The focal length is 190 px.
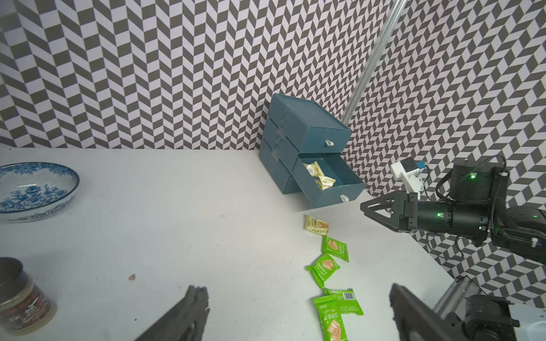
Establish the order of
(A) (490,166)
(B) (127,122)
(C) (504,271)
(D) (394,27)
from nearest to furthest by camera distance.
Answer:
(A) (490,166)
(B) (127,122)
(C) (504,271)
(D) (394,27)

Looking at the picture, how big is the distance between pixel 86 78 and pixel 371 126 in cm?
93.5

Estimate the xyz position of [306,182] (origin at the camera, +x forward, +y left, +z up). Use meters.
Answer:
(0.533, -0.052, -0.001)

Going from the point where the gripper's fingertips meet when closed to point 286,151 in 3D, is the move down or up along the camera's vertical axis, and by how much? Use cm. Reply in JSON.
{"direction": "up", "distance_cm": 13.6}

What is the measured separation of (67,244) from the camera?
33.5 cm

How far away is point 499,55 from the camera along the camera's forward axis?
54.0cm

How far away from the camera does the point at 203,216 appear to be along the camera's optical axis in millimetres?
468

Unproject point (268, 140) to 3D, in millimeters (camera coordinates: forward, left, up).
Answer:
(654, 64, 132)

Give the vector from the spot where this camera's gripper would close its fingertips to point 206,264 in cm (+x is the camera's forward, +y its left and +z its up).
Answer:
(29.2, 16.6, -10.7)

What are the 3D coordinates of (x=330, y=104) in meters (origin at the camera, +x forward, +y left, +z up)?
(0.863, -0.194, 0.327)

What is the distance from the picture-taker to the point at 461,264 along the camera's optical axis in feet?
2.093

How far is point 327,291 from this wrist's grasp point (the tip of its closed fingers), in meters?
0.382

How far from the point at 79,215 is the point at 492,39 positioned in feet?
3.616

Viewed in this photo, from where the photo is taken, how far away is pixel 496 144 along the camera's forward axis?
56.0 cm

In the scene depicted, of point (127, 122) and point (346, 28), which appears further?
point (346, 28)

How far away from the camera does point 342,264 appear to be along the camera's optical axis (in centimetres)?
50.1

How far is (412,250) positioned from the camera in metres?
0.644

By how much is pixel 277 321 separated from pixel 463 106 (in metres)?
0.790

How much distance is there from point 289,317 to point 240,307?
0.095 metres

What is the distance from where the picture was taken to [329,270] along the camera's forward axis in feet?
1.520

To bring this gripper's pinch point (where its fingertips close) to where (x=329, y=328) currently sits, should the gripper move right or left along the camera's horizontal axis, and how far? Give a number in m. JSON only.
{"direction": "right", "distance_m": 0.076}

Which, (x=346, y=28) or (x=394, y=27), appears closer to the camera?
(x=346, y=28)

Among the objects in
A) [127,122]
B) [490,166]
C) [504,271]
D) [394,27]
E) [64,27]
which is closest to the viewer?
[490,166]

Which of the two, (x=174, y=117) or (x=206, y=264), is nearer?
(x=206, y=264)

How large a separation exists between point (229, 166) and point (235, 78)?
0.853ft

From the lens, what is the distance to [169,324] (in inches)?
2.68

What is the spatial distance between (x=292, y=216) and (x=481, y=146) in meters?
0.611
